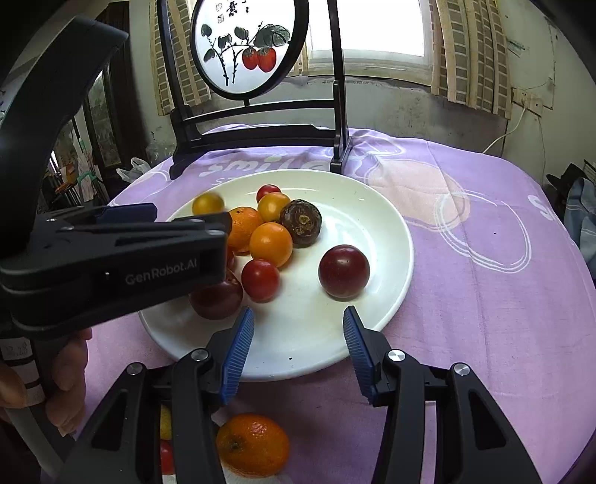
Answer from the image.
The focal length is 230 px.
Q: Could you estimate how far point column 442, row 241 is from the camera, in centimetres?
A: 20.8 centimetres
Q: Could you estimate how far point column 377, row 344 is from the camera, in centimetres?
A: 8.6 centimetres
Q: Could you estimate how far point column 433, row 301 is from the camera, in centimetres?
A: 16.6 centimetres
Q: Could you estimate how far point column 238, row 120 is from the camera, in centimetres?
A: 98.0 centimetres
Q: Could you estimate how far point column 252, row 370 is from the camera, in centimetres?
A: 11.8 centimetres
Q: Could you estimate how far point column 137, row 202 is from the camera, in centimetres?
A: 34.5 centimetres
